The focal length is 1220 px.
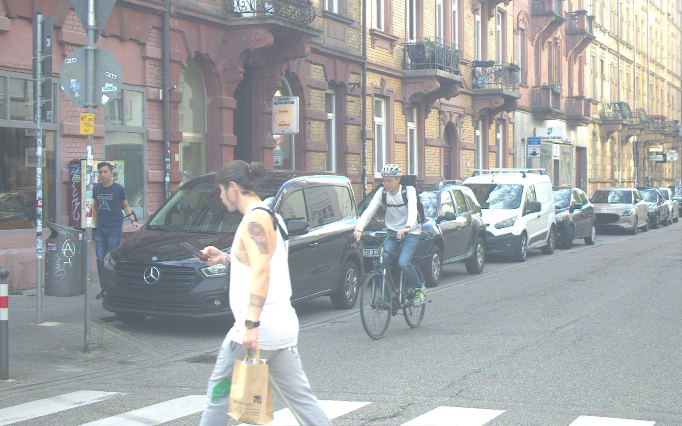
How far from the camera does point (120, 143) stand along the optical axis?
1950cm

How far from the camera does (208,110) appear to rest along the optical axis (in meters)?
23.0

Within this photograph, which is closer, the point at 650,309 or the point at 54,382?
the point at 54,382

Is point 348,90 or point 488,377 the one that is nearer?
point 488,377

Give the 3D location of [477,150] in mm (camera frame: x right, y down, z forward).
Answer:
(4269, -1784, 37534)

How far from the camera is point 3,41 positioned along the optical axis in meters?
16.8

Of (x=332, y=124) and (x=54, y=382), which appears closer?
(x=54, y=382)

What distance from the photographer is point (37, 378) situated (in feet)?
34.3

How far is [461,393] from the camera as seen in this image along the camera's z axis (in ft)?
30.5

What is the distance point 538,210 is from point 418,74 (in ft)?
25.7

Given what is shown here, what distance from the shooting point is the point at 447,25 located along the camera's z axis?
34.8m

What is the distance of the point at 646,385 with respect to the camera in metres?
9.76

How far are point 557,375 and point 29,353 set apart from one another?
503 cm

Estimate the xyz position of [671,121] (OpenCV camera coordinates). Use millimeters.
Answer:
(21034, -5458, 77023)

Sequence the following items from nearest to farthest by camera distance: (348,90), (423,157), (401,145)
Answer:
(348,90), (401,145), (423,157)

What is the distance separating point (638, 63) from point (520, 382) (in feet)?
189

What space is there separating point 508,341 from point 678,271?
34.1 ft

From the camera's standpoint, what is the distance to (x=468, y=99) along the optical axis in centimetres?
3655

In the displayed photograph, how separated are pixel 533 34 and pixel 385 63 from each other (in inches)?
631

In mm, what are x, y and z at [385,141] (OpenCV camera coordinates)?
(1186, -1693, 30765)

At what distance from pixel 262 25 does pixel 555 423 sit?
50.4 ft

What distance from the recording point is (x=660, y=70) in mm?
72073

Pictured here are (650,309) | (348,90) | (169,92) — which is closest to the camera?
(650,309)
